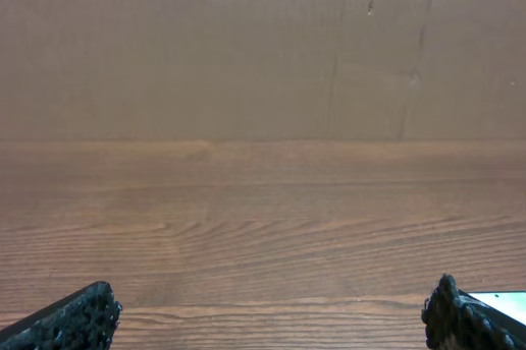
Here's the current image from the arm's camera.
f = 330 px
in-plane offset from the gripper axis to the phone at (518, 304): 21.7 centimetres right, then 15.6 centimetres down
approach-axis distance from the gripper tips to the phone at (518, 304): 14.7 centimetres
